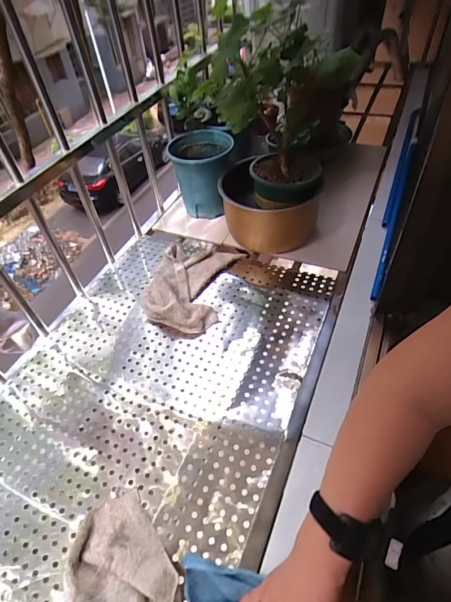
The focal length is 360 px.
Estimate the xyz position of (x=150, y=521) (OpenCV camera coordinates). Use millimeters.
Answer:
(-105, 307, 507)

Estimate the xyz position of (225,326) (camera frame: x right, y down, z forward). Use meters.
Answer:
(-0.001, 0.050, 0.722)

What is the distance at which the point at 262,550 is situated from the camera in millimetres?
473

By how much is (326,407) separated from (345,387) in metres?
0.050

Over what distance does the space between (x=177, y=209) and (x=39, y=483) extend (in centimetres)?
71.1

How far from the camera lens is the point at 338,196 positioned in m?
0.978

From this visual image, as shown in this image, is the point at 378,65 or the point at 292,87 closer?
the point at 292,87

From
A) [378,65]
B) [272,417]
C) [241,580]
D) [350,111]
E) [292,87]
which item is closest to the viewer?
[241,580]

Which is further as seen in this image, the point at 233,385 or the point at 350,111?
the point at 350,111

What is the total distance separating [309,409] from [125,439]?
0.993 ft

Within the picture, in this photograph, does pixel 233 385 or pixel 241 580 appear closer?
pixel 241 580

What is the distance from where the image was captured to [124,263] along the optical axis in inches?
33.75

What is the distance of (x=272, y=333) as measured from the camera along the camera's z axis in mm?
707

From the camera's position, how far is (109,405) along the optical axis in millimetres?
627

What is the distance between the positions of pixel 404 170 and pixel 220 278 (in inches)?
25.33

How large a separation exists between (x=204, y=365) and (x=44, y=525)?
33.5 centimetres

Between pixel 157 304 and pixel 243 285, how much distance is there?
19.3cm

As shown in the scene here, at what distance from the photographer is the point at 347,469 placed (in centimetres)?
37.1

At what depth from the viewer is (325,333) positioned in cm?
69.0

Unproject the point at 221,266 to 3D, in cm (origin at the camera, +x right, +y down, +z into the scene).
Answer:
(-0.9, -7.7, 81.6)

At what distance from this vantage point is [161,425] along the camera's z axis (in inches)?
23.53

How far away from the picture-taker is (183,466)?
556mm

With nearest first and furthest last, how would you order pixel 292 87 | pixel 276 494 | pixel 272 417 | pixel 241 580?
1. pixel 241 580
2. pixel 276 494
3. pixel 272 417
4. pixel 292 87
